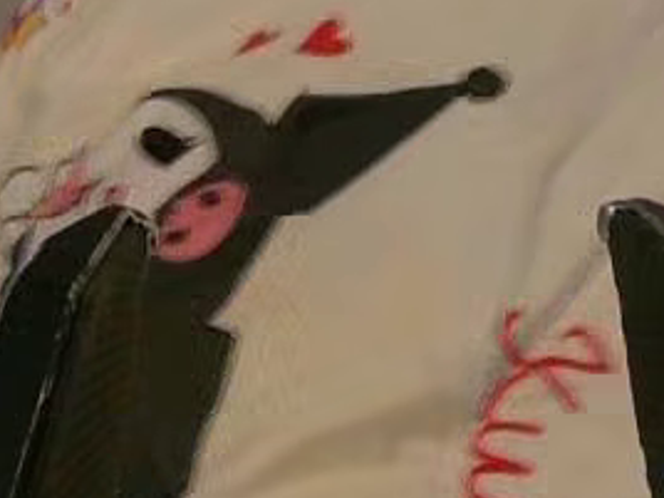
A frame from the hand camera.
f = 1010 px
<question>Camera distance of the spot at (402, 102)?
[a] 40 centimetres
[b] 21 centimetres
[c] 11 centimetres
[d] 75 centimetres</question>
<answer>a</answer>
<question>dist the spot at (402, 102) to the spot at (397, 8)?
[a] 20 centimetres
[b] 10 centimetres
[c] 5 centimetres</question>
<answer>c</answer>
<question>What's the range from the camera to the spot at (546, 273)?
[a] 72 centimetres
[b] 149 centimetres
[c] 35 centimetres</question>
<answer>c</answer>
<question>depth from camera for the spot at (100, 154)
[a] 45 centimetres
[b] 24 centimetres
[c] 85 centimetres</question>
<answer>a</answer>
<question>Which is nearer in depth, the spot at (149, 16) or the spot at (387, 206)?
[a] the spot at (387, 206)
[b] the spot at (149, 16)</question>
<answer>a</answer>
